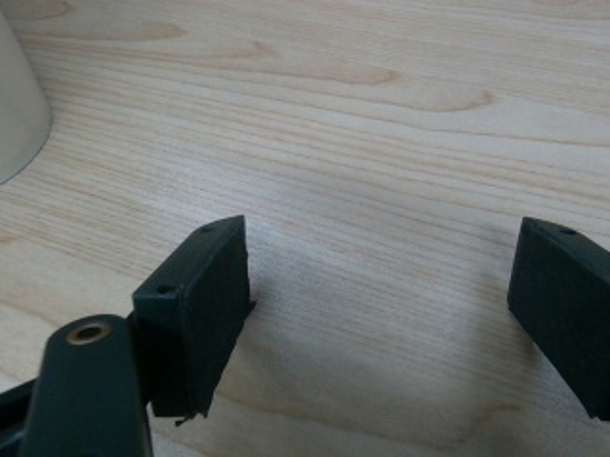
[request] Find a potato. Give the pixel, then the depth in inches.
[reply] can't see any potato
[request] At what distance from the camera does the spot at pixel (x=508, y=421) appear, in inches?
[reply] 3.5
